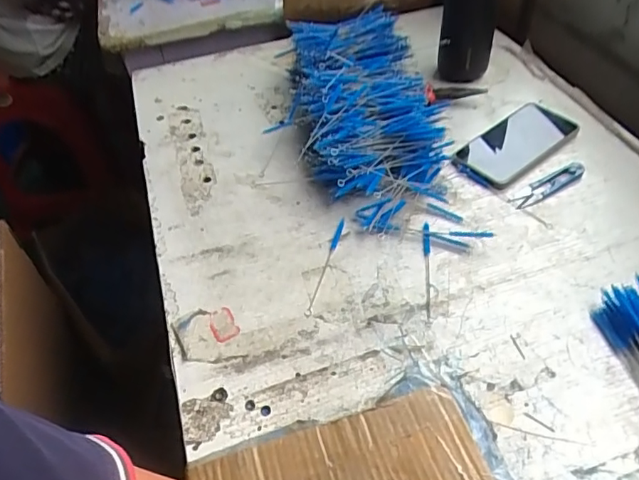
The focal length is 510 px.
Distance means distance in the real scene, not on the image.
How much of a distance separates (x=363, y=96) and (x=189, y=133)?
247 mm

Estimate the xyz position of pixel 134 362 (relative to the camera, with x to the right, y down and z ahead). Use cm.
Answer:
(-39.3, 26.1, 107.9)

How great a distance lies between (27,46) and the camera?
1133 mm

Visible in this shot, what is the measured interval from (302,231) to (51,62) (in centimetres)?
91.4

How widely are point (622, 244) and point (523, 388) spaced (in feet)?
0.709

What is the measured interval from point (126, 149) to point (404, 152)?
36.20 inches

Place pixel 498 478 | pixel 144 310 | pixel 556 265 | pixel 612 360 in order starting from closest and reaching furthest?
pixel 498 478 < pixel 612 360 < pixel 556 265 < pixel 144 310

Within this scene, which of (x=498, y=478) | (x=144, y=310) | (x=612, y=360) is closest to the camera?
(x=498, y=478)

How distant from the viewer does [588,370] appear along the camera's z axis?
440mm

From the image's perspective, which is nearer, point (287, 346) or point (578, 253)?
point (287, 346)

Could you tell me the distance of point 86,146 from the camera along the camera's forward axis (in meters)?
1.310

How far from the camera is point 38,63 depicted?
1145 mm

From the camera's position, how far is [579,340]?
0.461 m

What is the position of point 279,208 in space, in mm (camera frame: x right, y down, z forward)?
(-47, -37, 589)

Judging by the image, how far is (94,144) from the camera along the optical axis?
4.290 ft

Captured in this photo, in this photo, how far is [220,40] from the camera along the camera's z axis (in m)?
0.898

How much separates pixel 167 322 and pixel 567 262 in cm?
40.8

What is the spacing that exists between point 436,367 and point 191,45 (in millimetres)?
708

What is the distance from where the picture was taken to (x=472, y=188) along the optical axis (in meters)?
0.602

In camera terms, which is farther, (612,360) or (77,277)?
(77,277)

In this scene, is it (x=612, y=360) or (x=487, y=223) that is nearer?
(x=612, y=360)

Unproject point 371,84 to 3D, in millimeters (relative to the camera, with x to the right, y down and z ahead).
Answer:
(65, -194, 633)

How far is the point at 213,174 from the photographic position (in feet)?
2.098
